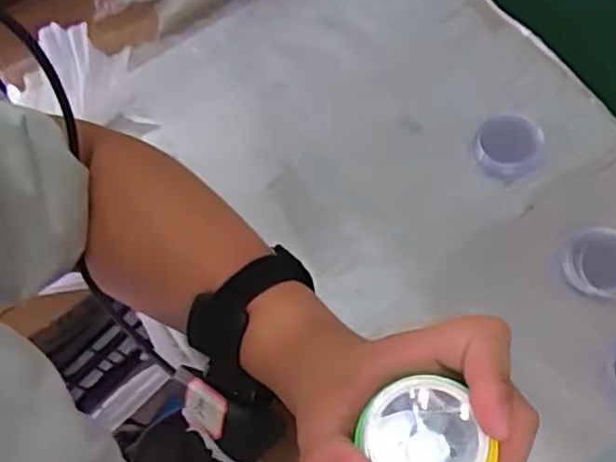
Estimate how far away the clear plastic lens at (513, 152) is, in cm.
47.1
